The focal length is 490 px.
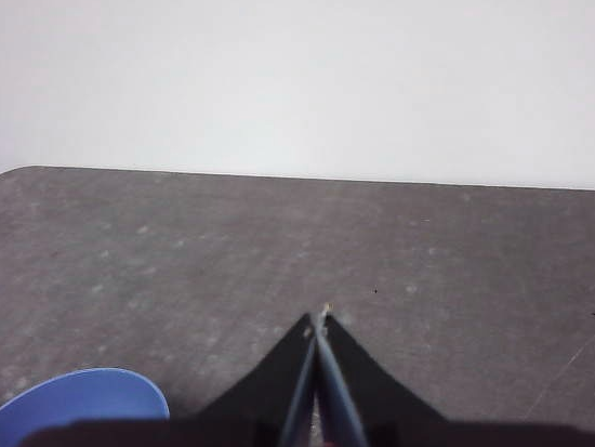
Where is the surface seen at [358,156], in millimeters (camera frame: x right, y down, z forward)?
(100, -110, 796)

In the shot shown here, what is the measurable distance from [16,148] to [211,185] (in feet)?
1.433

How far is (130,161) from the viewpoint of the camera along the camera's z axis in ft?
3.068

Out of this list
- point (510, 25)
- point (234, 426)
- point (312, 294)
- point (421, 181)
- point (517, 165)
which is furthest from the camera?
point (421, 181)

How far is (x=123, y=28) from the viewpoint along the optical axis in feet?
2.631

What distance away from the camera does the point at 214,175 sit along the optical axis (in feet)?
2.894

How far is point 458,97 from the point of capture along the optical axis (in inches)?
27.65

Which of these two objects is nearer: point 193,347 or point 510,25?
point 193,347

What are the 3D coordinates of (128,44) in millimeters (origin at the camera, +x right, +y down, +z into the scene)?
(-274, -290, 813)

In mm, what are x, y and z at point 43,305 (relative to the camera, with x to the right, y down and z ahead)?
(-302, 98, 596)

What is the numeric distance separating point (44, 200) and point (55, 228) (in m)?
0.124

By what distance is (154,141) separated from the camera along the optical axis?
895mm

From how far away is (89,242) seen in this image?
71.5 centimetres

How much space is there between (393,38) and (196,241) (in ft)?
1.306

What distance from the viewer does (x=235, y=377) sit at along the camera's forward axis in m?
0.467

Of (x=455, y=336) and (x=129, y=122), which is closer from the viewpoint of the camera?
(x=455, y=336)

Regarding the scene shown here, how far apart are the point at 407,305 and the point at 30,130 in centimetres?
80.8

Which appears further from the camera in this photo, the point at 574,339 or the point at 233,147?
the point at 233,147

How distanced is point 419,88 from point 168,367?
0.510 meters

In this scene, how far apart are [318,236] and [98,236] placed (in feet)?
1.063

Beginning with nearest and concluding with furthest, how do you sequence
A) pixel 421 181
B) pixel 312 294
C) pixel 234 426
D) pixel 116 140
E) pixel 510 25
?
pixel 234 426 → pixel 312 294 → pixel 510 25 → pixel 421 181 → pixel 116 140

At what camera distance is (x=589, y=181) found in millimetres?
707

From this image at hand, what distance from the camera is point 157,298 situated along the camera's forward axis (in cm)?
58.8
